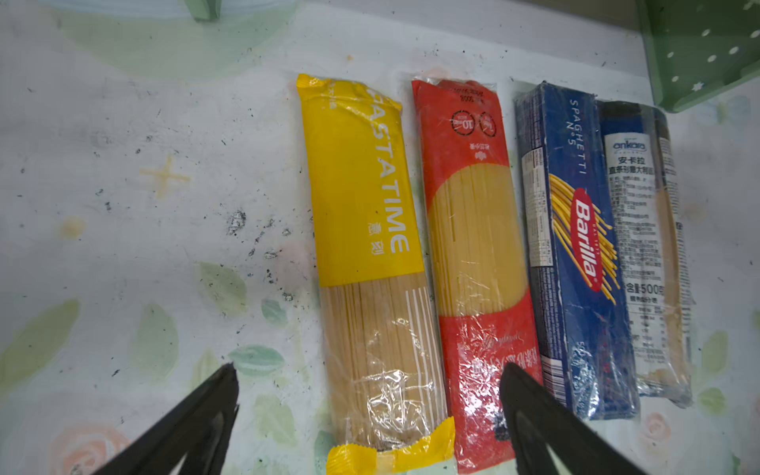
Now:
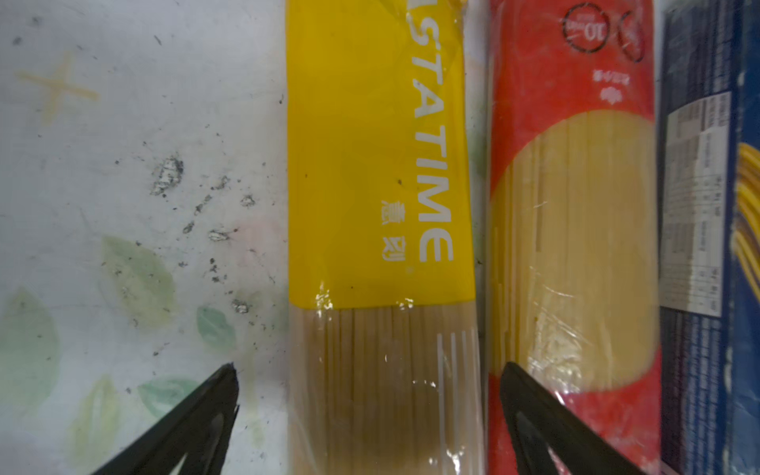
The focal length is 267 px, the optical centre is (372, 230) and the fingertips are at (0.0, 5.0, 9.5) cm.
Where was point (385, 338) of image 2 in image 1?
[377, 296]
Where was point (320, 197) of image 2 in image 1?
[334, 225]
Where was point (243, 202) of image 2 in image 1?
[283, 233]
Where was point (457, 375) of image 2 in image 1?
[418, 312]
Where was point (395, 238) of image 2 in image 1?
[377, 242]
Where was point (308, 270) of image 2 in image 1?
[331, 264]
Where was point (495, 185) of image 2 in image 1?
[429, 208]
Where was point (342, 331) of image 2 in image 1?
[354, 294]
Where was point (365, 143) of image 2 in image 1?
[356, 193]
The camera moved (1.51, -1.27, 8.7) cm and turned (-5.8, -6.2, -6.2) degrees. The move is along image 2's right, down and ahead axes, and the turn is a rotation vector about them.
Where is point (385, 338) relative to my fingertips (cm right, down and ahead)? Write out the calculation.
In image 1: (377, 296)
Lens distortion: small
With the camera's turn undone = (377, 296) rotated by (5.8, 6.2, 6.2) degrees = (400, 270)
Shift in y = 270 - 338 = -68 px
Pixels from centre = 270 - 230 = 40 px
Depth = (focal length * move down - pixels from centre * move ahead) / shift = (267 * (-1.27) - 40 * 8.7) / (-68) = (-339.09 - 348) / (-68) = -687.09 / (-68) = 10.1 cm
Right of the camera ≈ 0.5 cm
Down from the camera ≈ 3.9 cm
Offset = (right, down, depth) - fingertips = (0.5, 3.9, 10.1) - (0.0, 5.0, 9.5) = (0.5, -1.1, 0.6) cm
Between the fingers? maybe
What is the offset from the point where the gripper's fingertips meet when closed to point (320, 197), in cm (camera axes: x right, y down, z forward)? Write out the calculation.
In image 1: (334, 225)
Lens distortion: small
With the camera's turn undone = (334, 225) rotated by (5.8, 6.2, 6.2) degrees = (365, 195)
Shift in x = 365 - 320 = 45 px
Pixels from centre = 365 - 372 = -7 px
Depth = (focal length * move right - pixels from centre * move ahead) / shift = (267 * 1.51 - (-7) * 8.7) / 45 = (403.17 - (-60.9)) / 45 = 464.07 / 45 = 10.3 cm
Right of the camera = (x - centre x) * depth / focal length = (320 - 372) * 10.3 / 267 = -2.0 cm
Down from the camera = (y - centre y) * depth / focal length = (197 - 230) * 10.3 / 267 = -1.3 cm
Offset = (right, down, depth) - fingertips = (-2.0, -1.3, 10.3) - (0.0, 5.0, 9.5) = (-2.0, -6.3, 0.8) cm
Between the fingers? no
